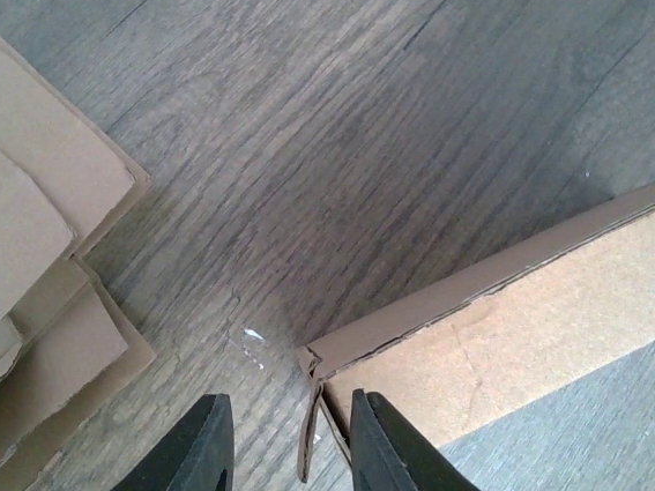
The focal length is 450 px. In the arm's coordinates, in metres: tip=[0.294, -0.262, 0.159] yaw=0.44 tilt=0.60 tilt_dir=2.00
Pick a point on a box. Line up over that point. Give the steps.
Box: pixel (484, 342)
Spot straight below the gripper: (292, 367)
Gap right in the picture ≈ 0.050 m
Gap up in the picture ≈ 0.015 m
Picture right, in the arm's axes = (cos(yaw), sin(yaw)) = (cos(0.44), sin(0.44)) = (0.905, 0.426)
Picture up, in the arm's axes = (-sin(yaw), cos(yaw)) = (-0.426, 0.905)
Move = gap right * picture right + gap up * picture up = 0.050 * (0.905, 0.426) + 0.015 * (-0.426, 0.905) = (0.039, 0.035) m
New position = tip + move = (0.294, -0.262) + (0.039, 0.035) = (0.333, -0.227) m
Distance to move = sqrt(0.039^2 + 0.035^2) = 0.052 m
Already lined up (within 0.02 m)? 0.052 >= 0.02, so no
